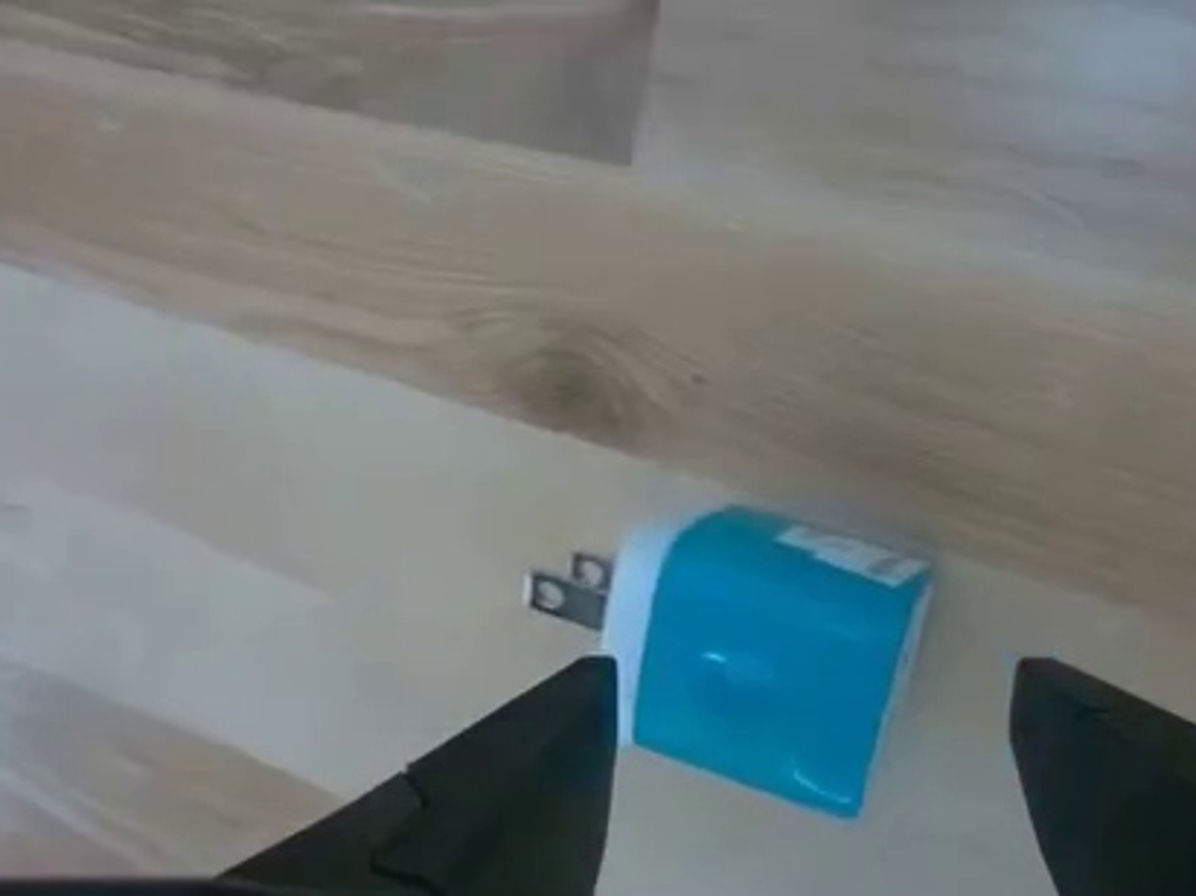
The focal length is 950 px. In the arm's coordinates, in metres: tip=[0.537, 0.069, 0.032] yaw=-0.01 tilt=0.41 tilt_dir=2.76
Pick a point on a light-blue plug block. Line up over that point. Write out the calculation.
Light-blue plug block: pixel (769, 653)
Going straight down, the gripper lands at: (842, 658)
Offset right in the image ~ -0.010 m
Offset up in the image ~ 0.000 m
Image right, in the arm's axes = (cos(yaw), sin(yaw)) = (cos(-0.01), sin(-0.01)) = (1.000, -0.010)
Image up, in the arm's axes = (-sin(yaw), cos(yaw)) = (0.010, 1.000)
Move = offset right * image right + offset up * image up = -0.010 * (1.000, -0.010) + 0.000 * (0.010, 1.000) = (-0.010, 0.000) m
Goal = tip + move = (0.537, 0.069) + (-0.010, 0.000) = (0.527, 0.069) m
Length of the move = sqrt((-0.010)**2 + 0.000**2) = 0.010 m
Already lined up (within 0.02 m)? 0.010 < 0.02, so yes
